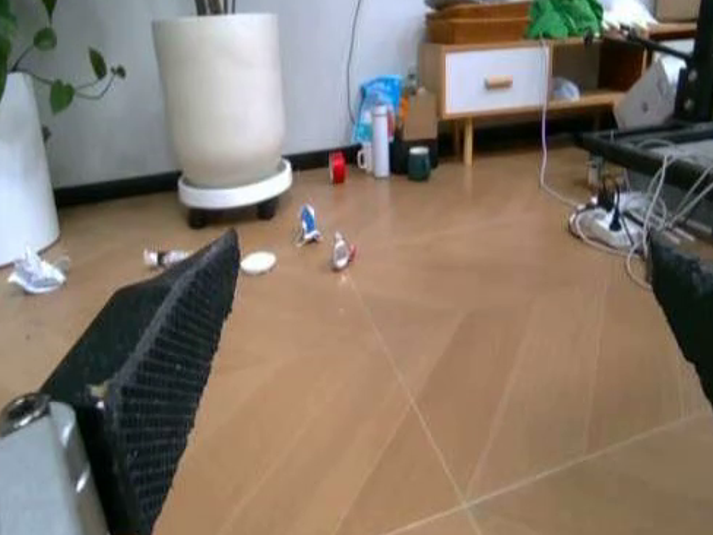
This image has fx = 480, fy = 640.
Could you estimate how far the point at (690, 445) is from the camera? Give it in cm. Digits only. 67
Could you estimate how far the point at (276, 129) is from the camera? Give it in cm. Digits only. 156
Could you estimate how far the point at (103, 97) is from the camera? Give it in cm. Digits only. 182
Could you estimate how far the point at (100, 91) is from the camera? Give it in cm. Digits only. 181
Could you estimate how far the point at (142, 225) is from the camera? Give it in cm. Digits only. 165
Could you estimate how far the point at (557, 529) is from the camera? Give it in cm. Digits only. 59
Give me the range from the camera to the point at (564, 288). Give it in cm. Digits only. 106
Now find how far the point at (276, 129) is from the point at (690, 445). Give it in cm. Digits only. 129
